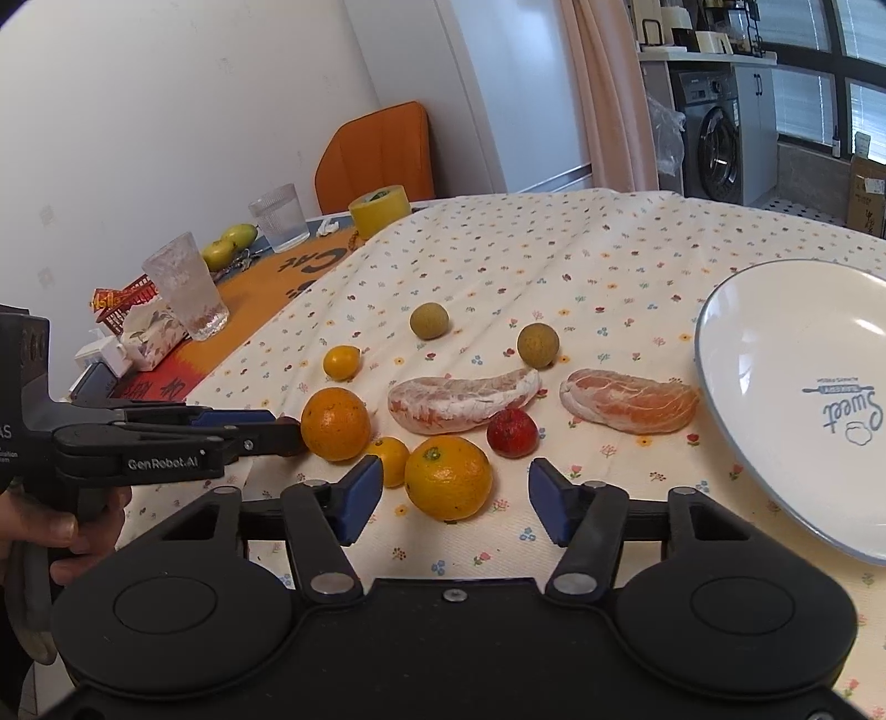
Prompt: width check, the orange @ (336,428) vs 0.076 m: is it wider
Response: no

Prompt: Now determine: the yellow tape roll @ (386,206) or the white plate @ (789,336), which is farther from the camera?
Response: the yellow tape roll

